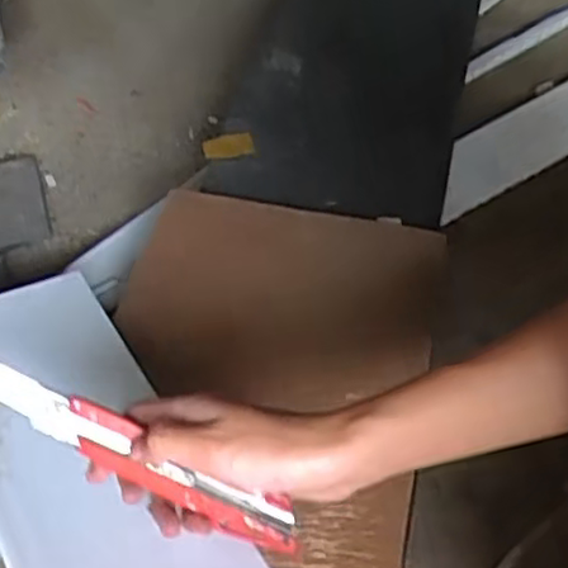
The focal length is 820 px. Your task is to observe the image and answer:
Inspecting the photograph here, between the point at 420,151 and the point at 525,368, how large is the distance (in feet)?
1.479

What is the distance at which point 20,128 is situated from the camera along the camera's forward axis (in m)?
0.837

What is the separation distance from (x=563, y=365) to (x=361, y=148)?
0.440m

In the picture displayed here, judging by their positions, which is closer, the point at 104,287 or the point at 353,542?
the point at 353,542

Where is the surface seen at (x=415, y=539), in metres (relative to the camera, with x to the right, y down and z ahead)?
(0.090, 0.176, 0.559)

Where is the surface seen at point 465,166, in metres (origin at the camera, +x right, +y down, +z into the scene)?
(0.177, -0.114, 0.814)

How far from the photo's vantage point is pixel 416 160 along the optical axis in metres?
0.793

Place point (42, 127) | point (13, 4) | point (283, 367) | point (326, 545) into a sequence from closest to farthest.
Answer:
point (326, 545) → point (283, 367) → point (42, 127) → point (13, 4)

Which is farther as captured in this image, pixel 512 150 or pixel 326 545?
pixel 512 150

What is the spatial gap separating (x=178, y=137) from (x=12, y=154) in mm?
165

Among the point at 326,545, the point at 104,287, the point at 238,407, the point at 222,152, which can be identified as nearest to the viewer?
the point at 238,407

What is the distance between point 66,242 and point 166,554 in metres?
0.393

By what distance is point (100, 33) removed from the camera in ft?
3.354

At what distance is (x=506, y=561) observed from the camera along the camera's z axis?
55.6 cm

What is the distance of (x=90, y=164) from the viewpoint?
805 mm

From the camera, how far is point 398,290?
1.967 ft

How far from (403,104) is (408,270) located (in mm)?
280

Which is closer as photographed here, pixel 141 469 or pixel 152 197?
pixel 141 469

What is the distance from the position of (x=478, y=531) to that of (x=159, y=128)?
1.604 feet

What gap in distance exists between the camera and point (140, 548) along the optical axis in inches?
16.30

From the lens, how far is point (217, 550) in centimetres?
41.2

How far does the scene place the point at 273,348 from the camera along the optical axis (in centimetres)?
56.3

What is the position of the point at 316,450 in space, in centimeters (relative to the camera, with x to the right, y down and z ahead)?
(1.5, 7.6, 37.3)
